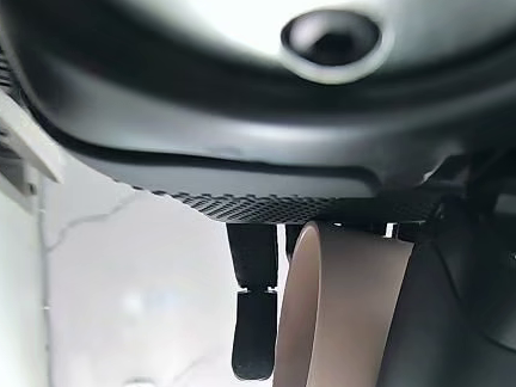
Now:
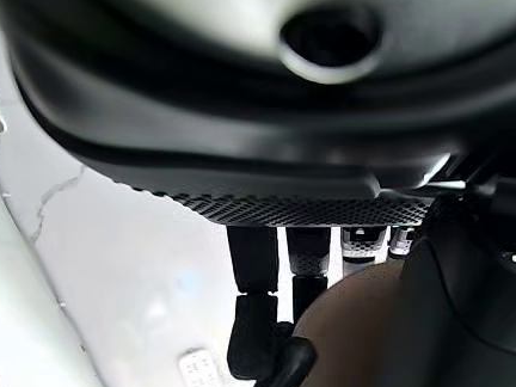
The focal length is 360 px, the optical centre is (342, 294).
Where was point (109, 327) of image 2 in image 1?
[78, 338]
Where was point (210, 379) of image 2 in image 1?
out of view
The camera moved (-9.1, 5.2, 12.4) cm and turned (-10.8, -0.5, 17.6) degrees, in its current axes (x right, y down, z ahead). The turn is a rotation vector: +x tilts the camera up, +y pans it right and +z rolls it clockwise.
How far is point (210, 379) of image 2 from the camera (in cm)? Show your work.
In image 1: out of view, so can't triangulate
Depth: about 79.2 cm
